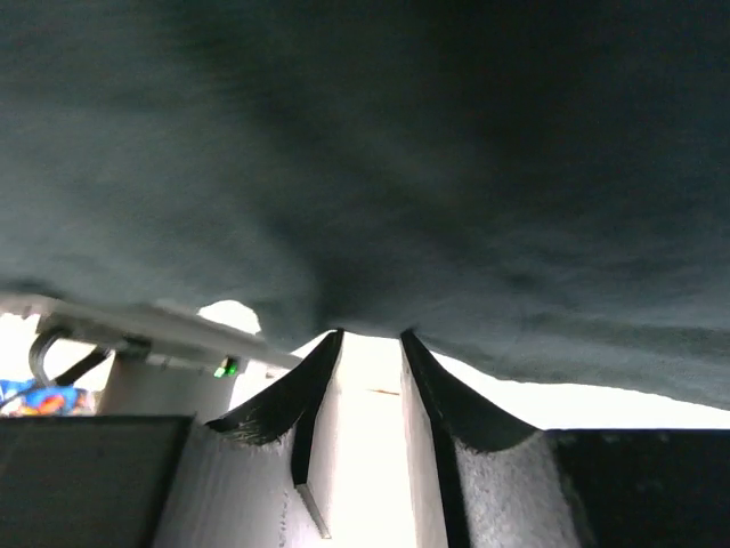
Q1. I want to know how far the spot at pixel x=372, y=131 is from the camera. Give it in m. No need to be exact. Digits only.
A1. 0.07

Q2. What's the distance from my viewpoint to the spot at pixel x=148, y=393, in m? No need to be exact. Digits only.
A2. 0.20

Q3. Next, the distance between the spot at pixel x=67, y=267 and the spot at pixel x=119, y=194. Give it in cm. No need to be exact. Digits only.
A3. 5

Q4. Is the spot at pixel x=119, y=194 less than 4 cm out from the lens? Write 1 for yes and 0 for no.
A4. 0

